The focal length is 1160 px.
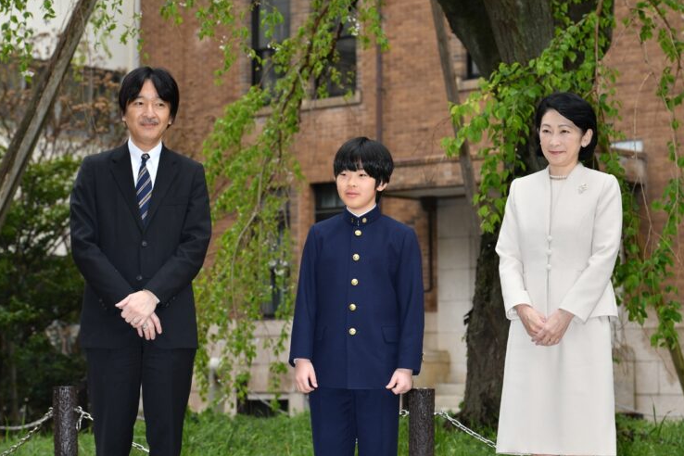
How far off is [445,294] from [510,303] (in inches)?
498

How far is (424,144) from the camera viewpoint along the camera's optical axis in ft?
58.7

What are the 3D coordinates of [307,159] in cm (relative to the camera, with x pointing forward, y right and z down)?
(1885, -56, -111)

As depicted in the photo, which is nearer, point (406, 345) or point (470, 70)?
point (406, 345)

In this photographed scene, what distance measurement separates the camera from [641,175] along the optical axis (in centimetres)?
1549

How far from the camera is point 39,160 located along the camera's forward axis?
54.7ft

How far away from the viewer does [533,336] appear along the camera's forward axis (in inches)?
200

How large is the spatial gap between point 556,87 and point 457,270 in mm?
10317

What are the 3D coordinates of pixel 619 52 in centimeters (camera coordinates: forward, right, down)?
(1605, 384, -243)

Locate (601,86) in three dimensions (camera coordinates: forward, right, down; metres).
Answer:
(7.41, 1.66, -0.90)

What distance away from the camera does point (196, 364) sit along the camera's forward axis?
10.9 meters

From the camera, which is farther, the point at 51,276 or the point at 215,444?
the point at 51,276

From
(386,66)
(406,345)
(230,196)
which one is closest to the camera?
(406,345)

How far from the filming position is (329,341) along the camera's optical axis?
16.8 ft

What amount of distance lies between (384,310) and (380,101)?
13.3 meters

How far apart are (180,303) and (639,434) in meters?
6.39

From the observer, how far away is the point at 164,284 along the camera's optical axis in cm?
497

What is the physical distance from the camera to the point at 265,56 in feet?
64.2

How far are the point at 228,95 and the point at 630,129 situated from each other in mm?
7224

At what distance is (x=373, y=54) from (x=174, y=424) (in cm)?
1378

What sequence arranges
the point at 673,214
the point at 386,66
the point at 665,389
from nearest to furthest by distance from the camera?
1. the point at 673,214
2. the point at 665,389
3. the point at 386,66

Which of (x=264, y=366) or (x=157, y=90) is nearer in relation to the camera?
(x=157, y=90)

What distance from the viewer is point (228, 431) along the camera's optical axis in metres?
10.7
